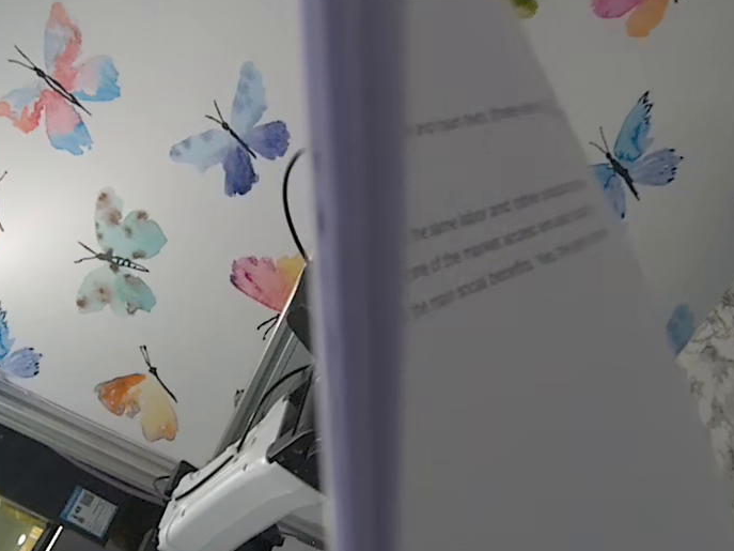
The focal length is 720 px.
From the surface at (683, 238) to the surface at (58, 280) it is 29 inches.
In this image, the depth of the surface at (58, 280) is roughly 34 inches.
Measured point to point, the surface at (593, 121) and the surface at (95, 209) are 22 inches apart.
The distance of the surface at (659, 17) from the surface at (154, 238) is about 23 inches.
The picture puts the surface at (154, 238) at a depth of 33 inches.
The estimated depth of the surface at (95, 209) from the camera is 33 inches.
